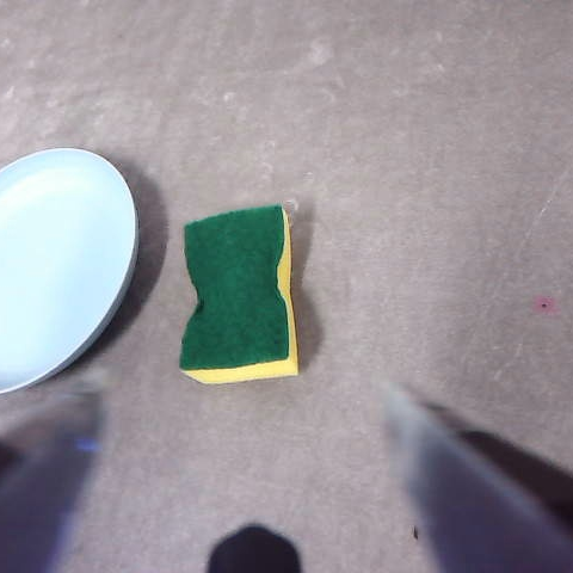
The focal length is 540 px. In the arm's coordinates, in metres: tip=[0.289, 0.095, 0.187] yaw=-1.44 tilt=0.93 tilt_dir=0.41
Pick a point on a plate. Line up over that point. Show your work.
Plate: pixel (29, 270)
Where the gripper would land: (357, 492)
Gap right in the picture ~ -0.238 m
Gap up in the picture ~ 0.170 m
Picture right, in the arm's axes = (cos(yaw), sin(yaw)) = (cos(-1.44), sin(-1.44)) = (0.130, -0.991)
Picture up, in the arm's axes = (-sin(yaw), cos(yaw)) = (0.991, 0.130)
Move = gap right * picture right + gap up * picture up = -0.238 * (0.130, -0.991) + 0.170 * (0.991, 0.130) = (0.138, 0.258) m
Target = tip + move = (0.289, 0.095) + (0.138, 0.258) = (0.427, 0.353) m
Length of the move = sqrt(0.138**2 + 0.258**2) = 0.293 m
Already lined up (within 0.02 m)? 0.293 >= 0.02, so no
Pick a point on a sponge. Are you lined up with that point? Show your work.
Sponge: pixel (240, 293)
Where the gripper would land: (357, 492)
Gap right in the picture ~ -0.052 m
Gap up in the picture ~ 0.105 m
Picture right, in the arm's axes = (cos(yaw), sin(yaw)) = (cos(-1.44), sin(-1.44)) = (0.130, -0.991)
Picture up, in the arm's axes = (-sin(yaw), cos(yaw)) = (0.991, 0.130)
Move = gap right * picture right + gap up * picture up = -0.052 * (0.130, -0.991) + 0.105 * (0.991, 0.130) = (0.097, 0.065) m
Target = tip + move = (0.289, 0.095) + (0.097, 0.065) = (0.386, 0.160) m
Length of the move = sqrt(0.097**2 + 0.065**2) = 0.117 m
Lined up (within 0.02 m)? 0.117 >= 0.02, so no
